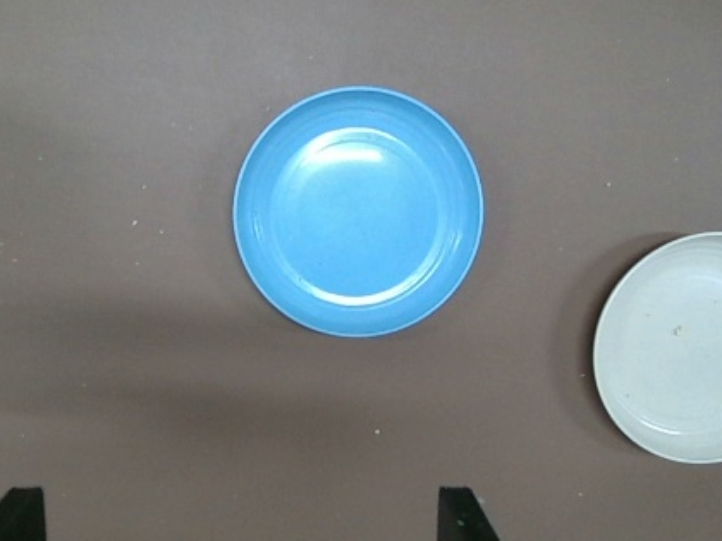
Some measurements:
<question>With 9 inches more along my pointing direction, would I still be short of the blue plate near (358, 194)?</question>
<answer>Yes.</answer>
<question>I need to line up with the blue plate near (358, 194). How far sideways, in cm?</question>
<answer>6.8 centimeters right, more or less.</answer>
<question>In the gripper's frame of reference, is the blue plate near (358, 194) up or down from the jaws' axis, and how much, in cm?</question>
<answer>It's 7.3 centimeters up.</answer>
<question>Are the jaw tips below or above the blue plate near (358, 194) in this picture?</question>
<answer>In the picture, the jaw tips are below the blue plate near (358, 194).</answer>
